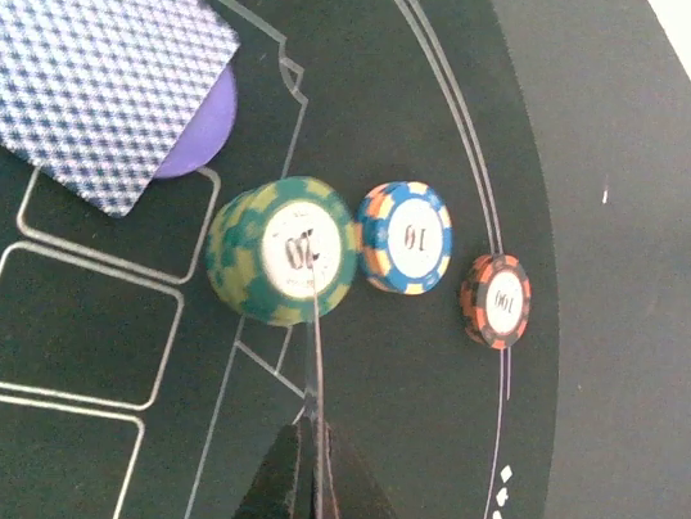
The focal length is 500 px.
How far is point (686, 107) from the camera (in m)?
0.363
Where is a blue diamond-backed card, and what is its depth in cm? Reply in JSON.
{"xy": [85, 67], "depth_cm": 12.0}
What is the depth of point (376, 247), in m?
0.170
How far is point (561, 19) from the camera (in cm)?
25.8
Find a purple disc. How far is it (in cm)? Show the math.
Location: (207, 131)
Opposite edges: (190, 119), (224, 142)
Span in pixels = √((224 − 190)² + (142 − 119)²) = 41 px
Actual span ≈ 1.1 cm
Depth = focal length × actual span ÷ span in pixels = 500 × 1.1 ÷ 41 = 13.4 cm
